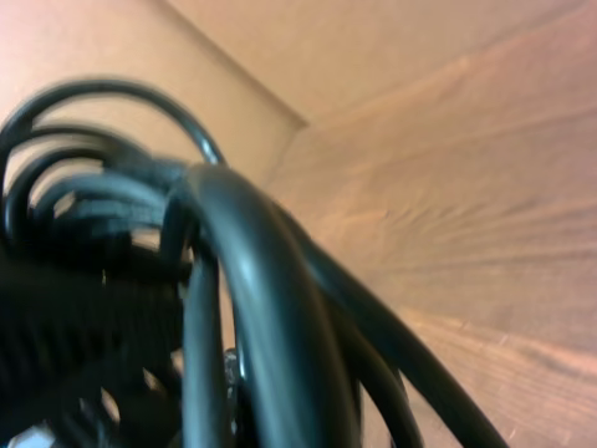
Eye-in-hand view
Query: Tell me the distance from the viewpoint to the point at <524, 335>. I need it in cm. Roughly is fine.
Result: That's 30 centimeters.
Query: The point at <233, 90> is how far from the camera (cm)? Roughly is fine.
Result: 92 centimeters or so.
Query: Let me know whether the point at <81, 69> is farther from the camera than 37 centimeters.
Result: Yes.
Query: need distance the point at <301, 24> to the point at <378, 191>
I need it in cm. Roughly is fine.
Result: About 32 centimeters apart.
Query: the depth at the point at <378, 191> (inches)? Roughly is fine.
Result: 22 inches or so.
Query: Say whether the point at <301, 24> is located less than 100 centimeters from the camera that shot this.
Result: Yes.
